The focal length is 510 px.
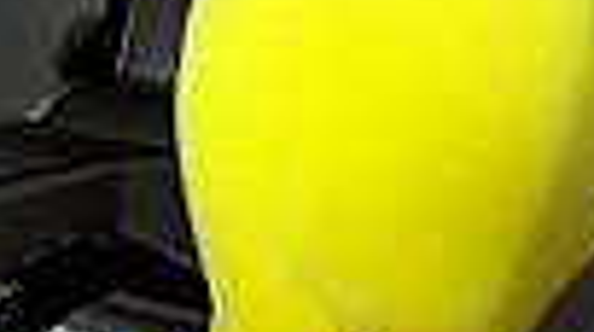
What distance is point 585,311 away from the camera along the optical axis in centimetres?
65.5

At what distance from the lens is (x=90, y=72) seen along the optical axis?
1.466 ft

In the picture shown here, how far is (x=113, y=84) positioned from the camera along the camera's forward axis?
0.472m

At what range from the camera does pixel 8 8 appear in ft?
1.581

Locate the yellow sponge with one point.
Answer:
[422, 107]

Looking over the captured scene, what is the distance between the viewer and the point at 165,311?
416 mm

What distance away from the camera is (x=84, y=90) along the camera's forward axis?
385mm

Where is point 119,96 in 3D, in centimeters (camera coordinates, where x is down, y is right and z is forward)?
(-5.2, -13.1, 37.9)

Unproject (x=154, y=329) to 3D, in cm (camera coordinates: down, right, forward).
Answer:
(13.8, -12.0, 44.2)

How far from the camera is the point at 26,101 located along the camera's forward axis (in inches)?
18.68

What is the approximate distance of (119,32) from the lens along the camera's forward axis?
0.466m

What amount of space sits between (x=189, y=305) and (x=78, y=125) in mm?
166
